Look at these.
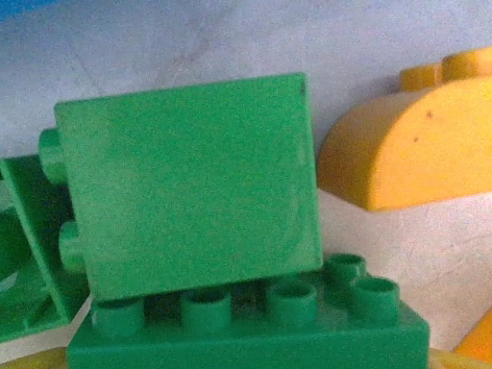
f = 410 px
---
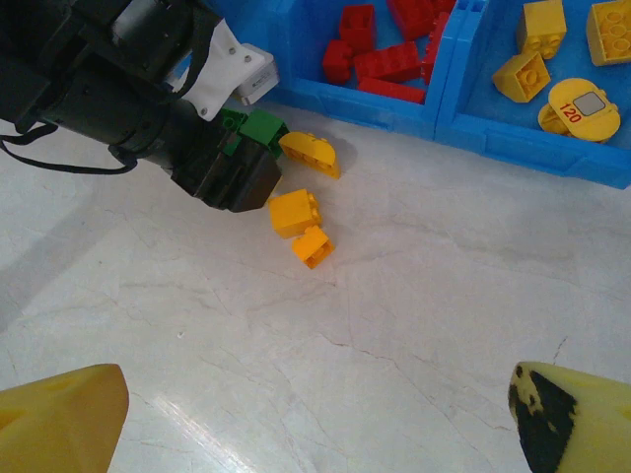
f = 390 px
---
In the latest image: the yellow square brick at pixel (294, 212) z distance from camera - 35.8 cm.
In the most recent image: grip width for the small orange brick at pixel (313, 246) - 3.2 cm.
